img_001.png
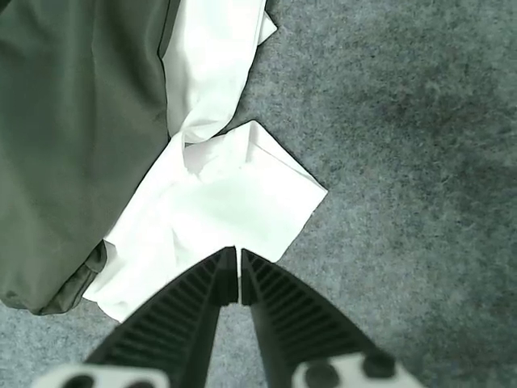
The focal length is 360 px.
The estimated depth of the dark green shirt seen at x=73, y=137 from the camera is 21.1 cm.
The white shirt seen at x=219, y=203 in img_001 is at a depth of 23.1 cm.
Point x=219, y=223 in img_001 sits 23.2 cm from the camera.
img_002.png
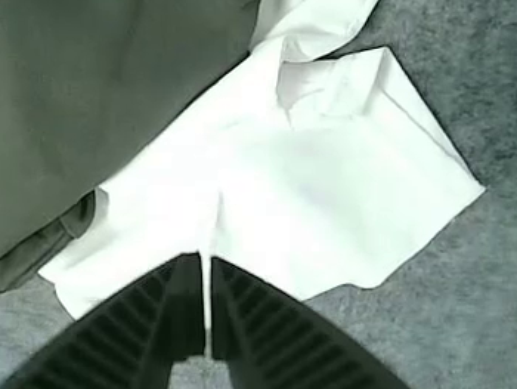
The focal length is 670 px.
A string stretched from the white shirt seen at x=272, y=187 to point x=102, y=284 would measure 8.3 cm.
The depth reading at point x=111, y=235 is 27.3 cm.
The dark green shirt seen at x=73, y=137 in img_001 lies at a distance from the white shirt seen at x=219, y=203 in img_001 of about 9.2 cm.
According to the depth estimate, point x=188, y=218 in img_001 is 22.6 cm from the camera.
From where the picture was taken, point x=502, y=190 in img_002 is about 26.6 cm away.
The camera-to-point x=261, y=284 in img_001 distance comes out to 11.1 cm.
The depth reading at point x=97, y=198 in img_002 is 27.1 cm.
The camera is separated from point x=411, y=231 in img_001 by 24.1 cm.
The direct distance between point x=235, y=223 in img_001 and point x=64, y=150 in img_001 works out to 10.9 cm.
